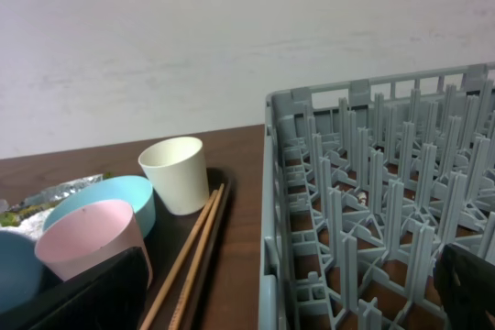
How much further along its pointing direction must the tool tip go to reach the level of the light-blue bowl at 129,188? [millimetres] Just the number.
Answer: 265
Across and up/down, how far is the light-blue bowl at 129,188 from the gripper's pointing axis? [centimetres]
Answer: 20.7 to the left; 11.9 down
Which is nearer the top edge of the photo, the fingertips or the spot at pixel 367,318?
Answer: the fingertips
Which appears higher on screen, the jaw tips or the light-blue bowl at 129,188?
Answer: the light-blue bowl at 129,188
